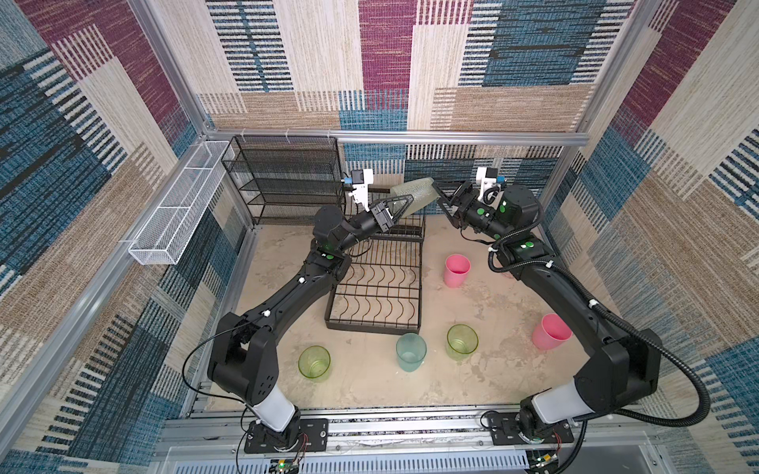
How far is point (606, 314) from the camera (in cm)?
46.7
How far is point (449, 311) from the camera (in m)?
0.964
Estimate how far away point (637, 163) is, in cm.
77.4
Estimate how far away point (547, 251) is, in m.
0.575
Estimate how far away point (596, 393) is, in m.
0.458
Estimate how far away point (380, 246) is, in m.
1.126
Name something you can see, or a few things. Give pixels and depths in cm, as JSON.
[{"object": "teal frosted cup", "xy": [412, 350], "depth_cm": 86.2}, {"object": "green cup", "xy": [462, 339], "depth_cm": 89.7}, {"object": "black mesh shelf rack", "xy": [284, 179], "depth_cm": 112.8}, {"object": "opaque pink cup", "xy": [455, 271], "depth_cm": 94.3}]
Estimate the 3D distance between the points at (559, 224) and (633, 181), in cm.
35.0
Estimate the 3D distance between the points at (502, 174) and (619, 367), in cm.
84.6
